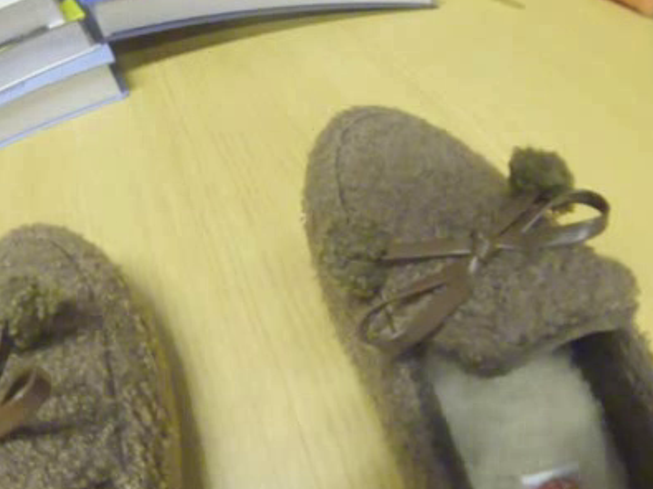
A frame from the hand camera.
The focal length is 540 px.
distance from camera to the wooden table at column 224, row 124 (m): 0.306
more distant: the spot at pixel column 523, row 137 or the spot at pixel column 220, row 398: spot at pixel column 523, row 137
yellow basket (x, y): No yellow basket in view.
